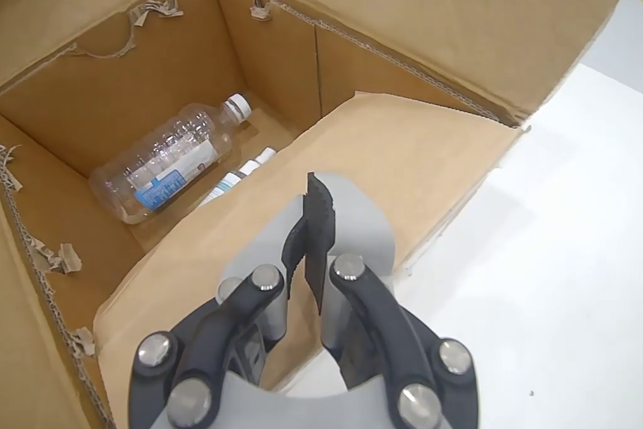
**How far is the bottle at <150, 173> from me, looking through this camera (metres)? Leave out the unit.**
0.303

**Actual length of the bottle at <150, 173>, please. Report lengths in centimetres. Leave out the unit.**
18.2

